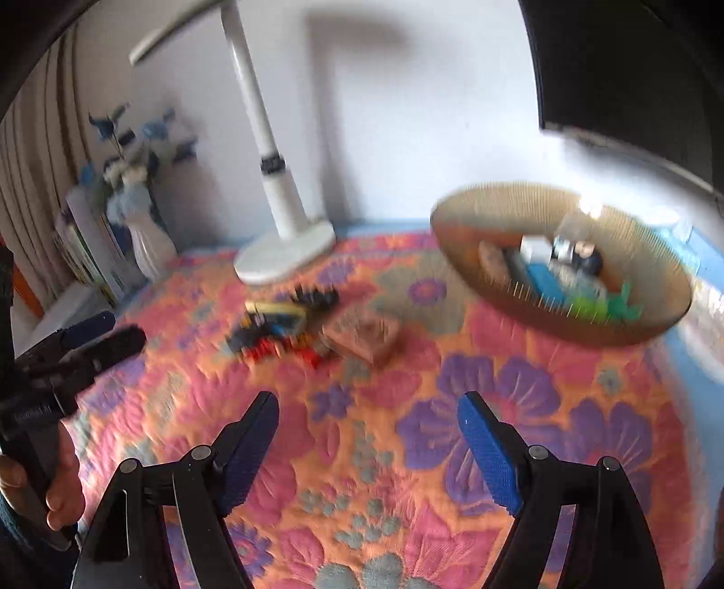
What distance is pixel [426, 461] from the camera at? In m, please. Digits only. 0.147
Would you say pixel [552, 354] sits under 0.08 m away from the camera? Yes or no? no
Which one's nearer, pixel [211, 338] or pixel [346, 165]? pixel [211, 338]
